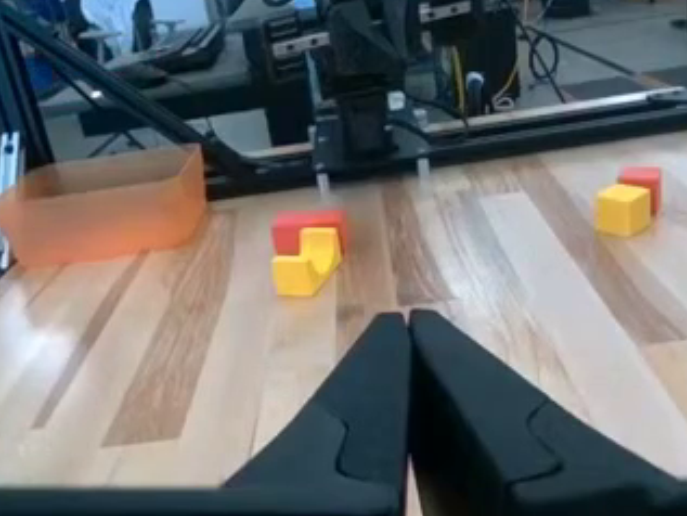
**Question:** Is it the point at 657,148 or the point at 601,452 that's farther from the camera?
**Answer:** Farther: the point at 657,148

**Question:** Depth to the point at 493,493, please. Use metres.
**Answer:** Approximately 0.063 meters.

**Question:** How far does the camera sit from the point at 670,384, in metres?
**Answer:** The camera is 0.374 meters from the point at 670,384.

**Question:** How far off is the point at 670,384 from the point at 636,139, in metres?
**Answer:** approx 0.438 meters

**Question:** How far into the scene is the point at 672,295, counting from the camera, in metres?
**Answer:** Somewhere near 0.450 meters.

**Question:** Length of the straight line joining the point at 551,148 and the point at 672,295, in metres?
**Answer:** 0.333 meters or so.

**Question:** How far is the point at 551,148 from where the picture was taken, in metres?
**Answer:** It's roughly 0.752 meters from the lens.

